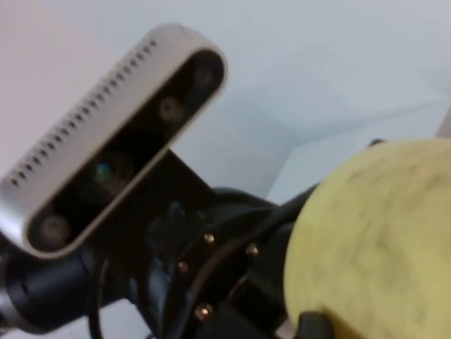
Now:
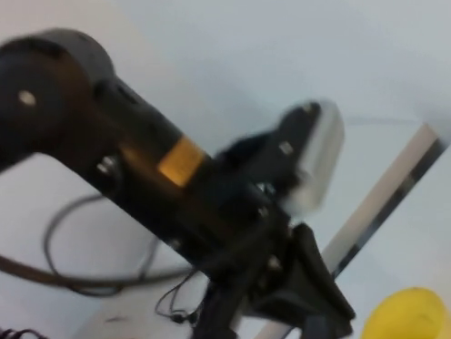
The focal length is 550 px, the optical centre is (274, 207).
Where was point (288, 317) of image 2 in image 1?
moved
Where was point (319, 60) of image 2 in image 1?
[335, 66]
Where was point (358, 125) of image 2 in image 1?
[390, 119]
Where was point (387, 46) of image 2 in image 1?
[396, 35]
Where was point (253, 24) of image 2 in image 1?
[264, 49]
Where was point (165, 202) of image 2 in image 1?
moved
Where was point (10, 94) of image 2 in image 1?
moved
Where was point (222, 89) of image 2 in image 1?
[253, 119]
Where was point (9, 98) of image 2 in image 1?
moved
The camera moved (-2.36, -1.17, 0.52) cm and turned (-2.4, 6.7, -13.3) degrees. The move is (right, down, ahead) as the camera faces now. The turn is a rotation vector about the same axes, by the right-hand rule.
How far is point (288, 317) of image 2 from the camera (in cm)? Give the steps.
Match in image 1: it moved, so can't triangulate
Depth: about 36.1 cm
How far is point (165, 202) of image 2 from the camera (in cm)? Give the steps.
Match in image 1: it moved, so can't triangulate
Depth: about 31.1 cm
